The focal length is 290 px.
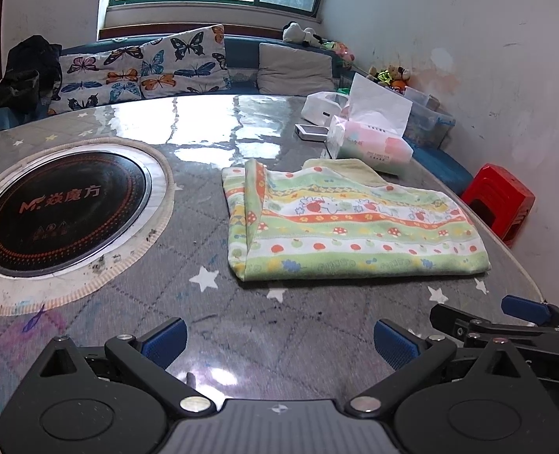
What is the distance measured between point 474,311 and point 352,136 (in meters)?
0.29

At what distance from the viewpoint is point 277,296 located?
0.23 m

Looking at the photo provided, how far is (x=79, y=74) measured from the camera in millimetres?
1302

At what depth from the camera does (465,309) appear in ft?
0.82

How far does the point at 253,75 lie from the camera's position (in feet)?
6.47

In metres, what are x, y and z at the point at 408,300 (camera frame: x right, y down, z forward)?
(0.122, 0.068, 0.248)

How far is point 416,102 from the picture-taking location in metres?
1.55

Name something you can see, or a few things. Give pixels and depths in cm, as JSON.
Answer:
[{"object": "grey star-print table", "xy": [239, 319], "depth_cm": 20.6}, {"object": "round black induction plate", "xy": [65, 206], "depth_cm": 26.5}]

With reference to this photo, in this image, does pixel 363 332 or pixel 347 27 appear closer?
pixel 363 332

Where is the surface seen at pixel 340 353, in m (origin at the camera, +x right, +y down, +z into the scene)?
(0.045, 0.094, 0.197)

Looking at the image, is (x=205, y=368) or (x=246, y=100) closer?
(x=205, y=368)

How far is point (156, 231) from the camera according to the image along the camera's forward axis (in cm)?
26.0

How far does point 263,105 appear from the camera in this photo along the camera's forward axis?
0.60 m

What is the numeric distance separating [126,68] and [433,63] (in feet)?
6.71

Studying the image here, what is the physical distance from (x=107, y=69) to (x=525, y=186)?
2.52 m

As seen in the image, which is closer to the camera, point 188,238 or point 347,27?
point 188,238

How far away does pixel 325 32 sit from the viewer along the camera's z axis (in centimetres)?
256.1

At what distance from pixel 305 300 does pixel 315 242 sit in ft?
0.17
